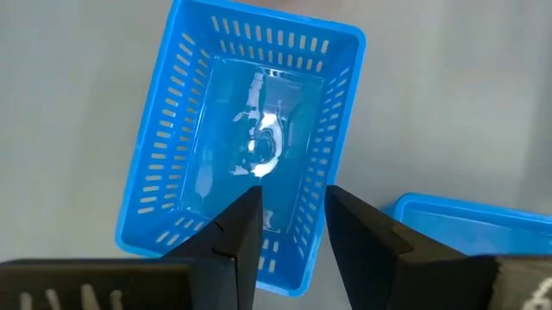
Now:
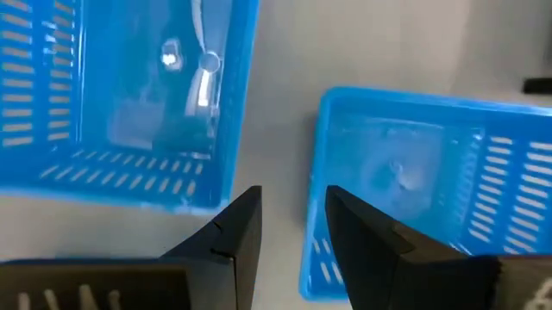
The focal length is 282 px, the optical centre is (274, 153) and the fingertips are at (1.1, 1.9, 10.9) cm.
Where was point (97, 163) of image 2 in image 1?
[191, 231]
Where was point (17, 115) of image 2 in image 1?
[150, 190]
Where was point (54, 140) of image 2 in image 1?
[164, 209]
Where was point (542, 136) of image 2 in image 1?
out of view
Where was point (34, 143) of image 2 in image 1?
[153, 211]
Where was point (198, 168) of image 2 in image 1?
[275, 245]
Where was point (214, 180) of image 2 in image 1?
[291, 260]
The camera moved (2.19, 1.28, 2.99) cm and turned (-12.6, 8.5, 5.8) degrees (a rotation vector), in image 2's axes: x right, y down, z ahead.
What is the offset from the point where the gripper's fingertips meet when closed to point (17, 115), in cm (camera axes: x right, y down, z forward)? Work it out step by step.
In image 1: (150, 190)
Lens distortion: small
With the camera's turn undone = (150, 190) rotated by (12.6, -8.5, -5.8) degrees = (99, 144)
Parallax in x = 99 - 17 = 82 px
Pixels from centre = 99 - 274 = -175 px
Depth = (focal length * move right - pixels from centre * move ahead) / parallax = (282 * 2.19 - (-175) * 2.99) / 82 = (617.58 - (-523.25)) / 82 = 1140.83 / 82 = 13.9 cm
Right of the camera = (x - centre x) * depth / focal length = (17 - 274) * 13.9 / 282 = -12.7 cm
Down from the camera = (y - centre y) * depth / focal length = (115 - 153) * 13.9 / 282 = -1.9 cm
From the fingertips = (right, down, depth) - fingertips = (-12.7, -1.9, 13.9) - (1.1, 1.9, 10.9) = (-13.8, -3.8, 3.0) cm
Is that point where the fingertips would close? no
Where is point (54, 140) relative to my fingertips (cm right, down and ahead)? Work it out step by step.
In image 1: (164, 209)
Lens distortion: small
With the camera's turn undone = (164, 209) rotated by (12.6, -8.5, -5.8) degrees = (119, 161)
Parallax in x = 119 - 54 = 65 px
Pixels from centre = 119 - 274 = -155 px
Depth = (focal length * move right - pixels from centre * move ahead) / parallax = (282 * 2.19 - (-155) * 2.99) / 65 = (617.58 - (-463.45)) / 65 = 1081.03 / 65 = 16.6 cm
Right of the camera ≈ -13.1 cm
Down from the camera ≈ -0.7 cm
From the fingertips = (right, down, depth) - fingertips = (-13.1, -0.7, 16.6) - (1.1, 1.9, 10.9) = (-14.2, -2.6, 5.7) cm
Is that point where the fingertips would close? no
